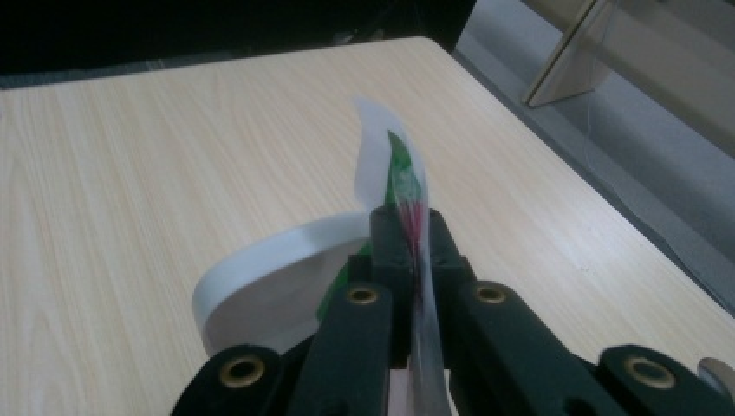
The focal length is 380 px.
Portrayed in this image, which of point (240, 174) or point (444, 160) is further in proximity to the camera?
point (444, 160)

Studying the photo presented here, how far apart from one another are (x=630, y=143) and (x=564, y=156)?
0.439m

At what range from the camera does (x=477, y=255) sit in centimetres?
35.2

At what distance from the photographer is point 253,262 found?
10.8 cm

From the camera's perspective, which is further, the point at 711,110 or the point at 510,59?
the point at 510,59

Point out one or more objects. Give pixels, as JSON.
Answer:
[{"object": "thin foil seal", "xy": [392, 163]}]

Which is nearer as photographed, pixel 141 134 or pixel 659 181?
pixel 141 134

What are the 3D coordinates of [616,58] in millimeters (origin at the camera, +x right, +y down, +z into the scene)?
(920, -553, 1378)

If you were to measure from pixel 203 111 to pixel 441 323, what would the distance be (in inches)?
14.93

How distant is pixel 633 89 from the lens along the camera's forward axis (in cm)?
204.0

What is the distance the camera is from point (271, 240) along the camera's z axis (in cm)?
11.2

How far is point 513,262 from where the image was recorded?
1.169 feet

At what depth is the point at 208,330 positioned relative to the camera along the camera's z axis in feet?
0.374

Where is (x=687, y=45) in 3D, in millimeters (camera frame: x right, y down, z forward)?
(1027, -520, 1200)

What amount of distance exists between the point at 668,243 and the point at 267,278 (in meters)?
1.718

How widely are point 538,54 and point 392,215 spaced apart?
7.367 ft

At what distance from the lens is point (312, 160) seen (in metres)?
0.379

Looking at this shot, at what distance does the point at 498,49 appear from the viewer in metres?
1.978
